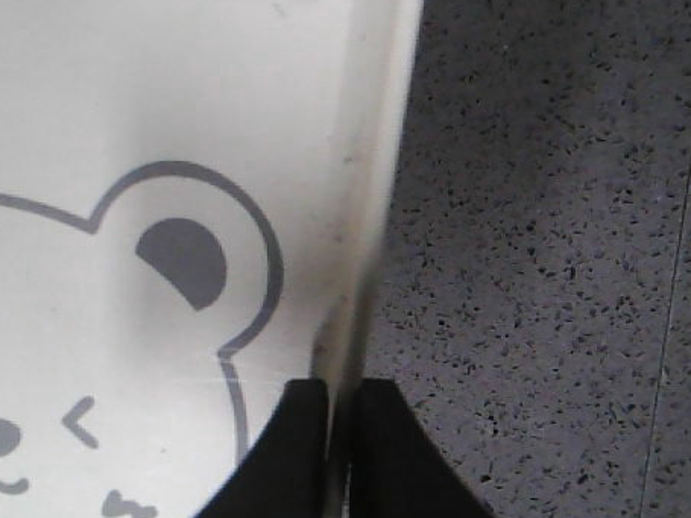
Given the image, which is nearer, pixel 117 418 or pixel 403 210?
pixel 117 418

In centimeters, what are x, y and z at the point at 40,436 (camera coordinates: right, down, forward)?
(-6.1, 3.5, 15.0)

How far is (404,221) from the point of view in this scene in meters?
0.272

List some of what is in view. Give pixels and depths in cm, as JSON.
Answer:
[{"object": "winking bear drawing", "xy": [9, 409], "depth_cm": 15.0}]

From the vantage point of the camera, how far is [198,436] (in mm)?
147

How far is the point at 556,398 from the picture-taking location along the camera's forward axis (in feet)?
0.856

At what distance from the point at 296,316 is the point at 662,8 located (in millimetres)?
196

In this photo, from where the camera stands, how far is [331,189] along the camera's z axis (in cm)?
13.6

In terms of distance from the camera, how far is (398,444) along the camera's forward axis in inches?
3.72

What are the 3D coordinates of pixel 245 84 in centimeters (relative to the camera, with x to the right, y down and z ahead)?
(-1.8, -3.1, 13.4)

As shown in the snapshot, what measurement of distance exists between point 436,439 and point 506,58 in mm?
137

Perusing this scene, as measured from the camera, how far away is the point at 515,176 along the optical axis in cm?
26.5

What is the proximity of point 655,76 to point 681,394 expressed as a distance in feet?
0.356

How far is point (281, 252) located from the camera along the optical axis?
138 mm

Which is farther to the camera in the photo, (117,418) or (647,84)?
(647,84)

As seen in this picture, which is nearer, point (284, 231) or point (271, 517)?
point (271, 517)

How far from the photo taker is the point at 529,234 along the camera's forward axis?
265 millimetres

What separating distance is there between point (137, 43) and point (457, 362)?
6.76 inches
